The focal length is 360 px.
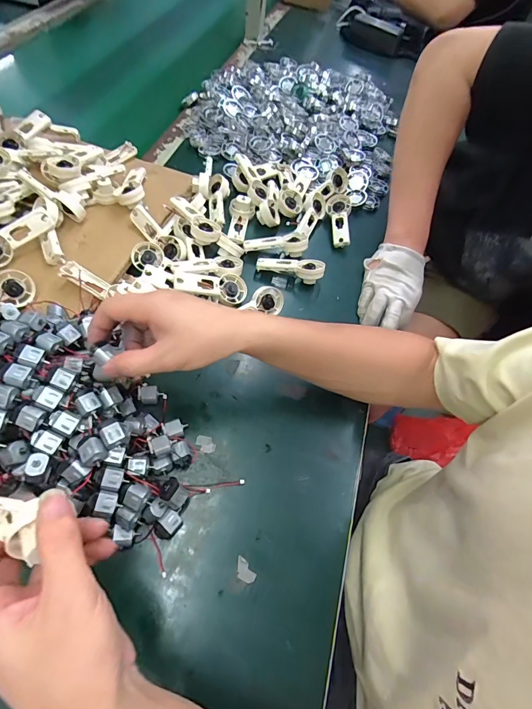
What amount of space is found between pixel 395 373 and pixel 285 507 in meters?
0.176

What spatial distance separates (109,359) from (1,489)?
0.136 meters

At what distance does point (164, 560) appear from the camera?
33.0 centimetres

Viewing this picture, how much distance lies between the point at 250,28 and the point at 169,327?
877 millimetres

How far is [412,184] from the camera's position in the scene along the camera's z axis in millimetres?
623

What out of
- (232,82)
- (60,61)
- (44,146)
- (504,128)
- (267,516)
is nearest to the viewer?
(267,516)

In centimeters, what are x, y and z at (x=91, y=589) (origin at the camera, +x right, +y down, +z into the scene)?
(-9.6, 12.8, 20.1)

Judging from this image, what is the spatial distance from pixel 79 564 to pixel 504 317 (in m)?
0.982

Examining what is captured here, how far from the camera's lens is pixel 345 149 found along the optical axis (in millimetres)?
636

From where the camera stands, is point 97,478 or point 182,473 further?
point 182,473

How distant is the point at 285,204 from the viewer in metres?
0.561

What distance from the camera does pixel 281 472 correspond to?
38.4cm

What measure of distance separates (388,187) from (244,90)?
33.4cm

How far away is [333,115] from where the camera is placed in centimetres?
69.3

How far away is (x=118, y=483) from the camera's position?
1.031 feet

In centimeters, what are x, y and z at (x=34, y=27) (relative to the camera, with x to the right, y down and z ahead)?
(-49.4, -69.8, 76.6)

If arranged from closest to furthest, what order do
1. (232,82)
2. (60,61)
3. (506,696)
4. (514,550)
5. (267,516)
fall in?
(506,696)
(514,550)
(267,516)
(232,82)
(60,61)

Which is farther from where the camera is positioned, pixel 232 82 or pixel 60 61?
pixel 60 61

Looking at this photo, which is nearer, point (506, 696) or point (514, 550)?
point (506, 696)

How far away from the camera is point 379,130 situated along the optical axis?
0.718 m

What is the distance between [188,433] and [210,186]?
0.387 m

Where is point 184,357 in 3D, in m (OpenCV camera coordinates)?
(-0.068, 0.002, 0.304)

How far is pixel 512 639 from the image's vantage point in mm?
197
